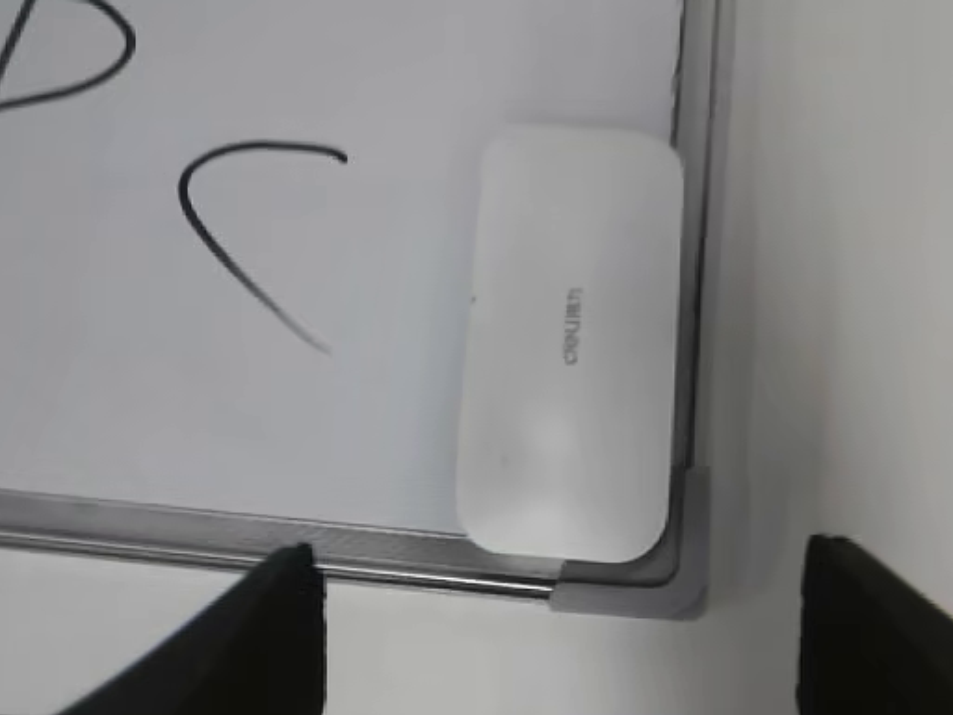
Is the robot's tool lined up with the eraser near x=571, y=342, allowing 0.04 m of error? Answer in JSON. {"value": true}
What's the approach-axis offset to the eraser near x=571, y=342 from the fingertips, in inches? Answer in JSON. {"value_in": 6.4}
